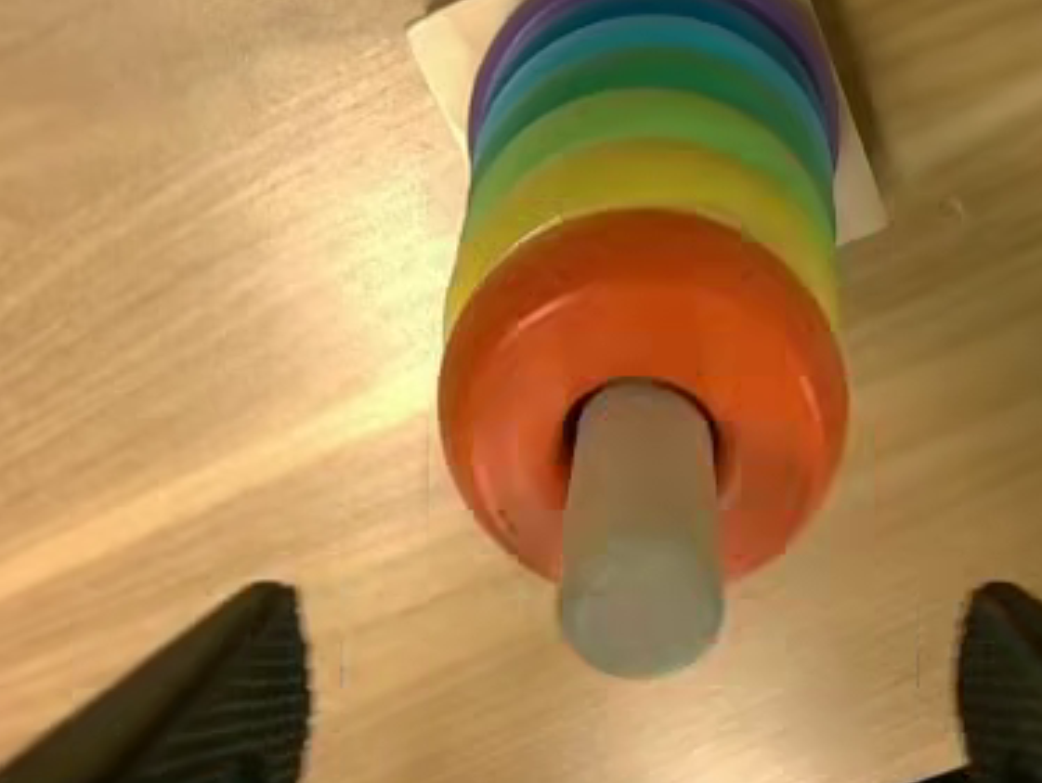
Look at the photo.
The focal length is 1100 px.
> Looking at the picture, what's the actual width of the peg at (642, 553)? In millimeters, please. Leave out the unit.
13
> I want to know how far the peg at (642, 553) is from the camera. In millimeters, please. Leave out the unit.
87
